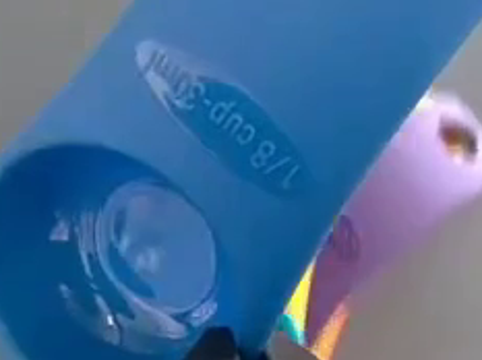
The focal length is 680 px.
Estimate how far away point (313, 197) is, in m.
0.096
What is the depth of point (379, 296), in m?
0.198
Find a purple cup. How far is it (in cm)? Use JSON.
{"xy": [437, 166], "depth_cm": 15.6}
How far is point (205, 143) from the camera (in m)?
0.098
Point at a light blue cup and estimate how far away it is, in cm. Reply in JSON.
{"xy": [106, 185], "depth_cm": 11.6}
